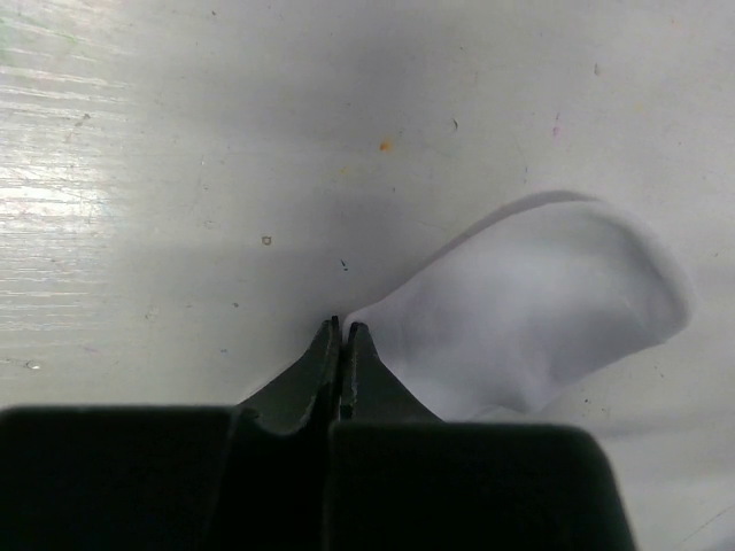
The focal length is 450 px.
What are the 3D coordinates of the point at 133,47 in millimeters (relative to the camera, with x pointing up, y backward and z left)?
(51, -99, 52)

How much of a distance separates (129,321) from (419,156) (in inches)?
3.83

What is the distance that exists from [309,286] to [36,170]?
7.6 centimetres

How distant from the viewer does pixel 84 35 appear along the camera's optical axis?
96 millimetres

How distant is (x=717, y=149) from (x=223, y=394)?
0.661 feet

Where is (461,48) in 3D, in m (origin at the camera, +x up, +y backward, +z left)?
(0.062, -0.121, -0.026)

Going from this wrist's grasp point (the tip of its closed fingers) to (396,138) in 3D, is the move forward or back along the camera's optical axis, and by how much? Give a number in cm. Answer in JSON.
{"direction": "back", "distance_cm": 2.2}

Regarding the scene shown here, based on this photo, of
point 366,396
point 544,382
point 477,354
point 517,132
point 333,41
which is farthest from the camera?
point 544,382

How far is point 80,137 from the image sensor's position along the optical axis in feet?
0.341

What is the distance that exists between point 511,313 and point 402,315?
0.045 m

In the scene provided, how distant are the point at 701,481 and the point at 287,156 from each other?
1.185 ft

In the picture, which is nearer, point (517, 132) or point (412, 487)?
point (412, 487)

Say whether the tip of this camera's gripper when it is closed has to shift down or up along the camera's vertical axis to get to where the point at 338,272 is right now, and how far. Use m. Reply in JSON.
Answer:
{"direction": "up", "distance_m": 0.020}

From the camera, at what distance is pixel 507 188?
0.483ft

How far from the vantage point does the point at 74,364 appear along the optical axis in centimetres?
13.0

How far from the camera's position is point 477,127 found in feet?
0.438

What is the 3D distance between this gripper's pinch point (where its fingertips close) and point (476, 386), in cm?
6.8

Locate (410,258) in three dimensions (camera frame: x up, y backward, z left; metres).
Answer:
(0.006, -0.148, -0.015)

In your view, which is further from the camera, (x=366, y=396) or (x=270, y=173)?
(x=270, y=173)

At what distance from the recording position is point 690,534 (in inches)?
13.90

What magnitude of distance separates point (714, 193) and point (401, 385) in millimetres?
168

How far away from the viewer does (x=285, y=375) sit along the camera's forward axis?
9.6cm

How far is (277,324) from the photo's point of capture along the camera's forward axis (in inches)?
5.69

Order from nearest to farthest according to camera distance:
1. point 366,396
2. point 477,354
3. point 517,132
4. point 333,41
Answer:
point 366,396 → point 333,41 → point 517,132 → point 477,354

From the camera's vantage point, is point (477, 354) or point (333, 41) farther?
point (477, 354)

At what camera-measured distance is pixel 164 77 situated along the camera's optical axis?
0.104 meters

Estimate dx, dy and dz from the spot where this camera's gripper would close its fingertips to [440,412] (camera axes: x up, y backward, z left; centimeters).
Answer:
(-3.8, -3.7, -3.7)
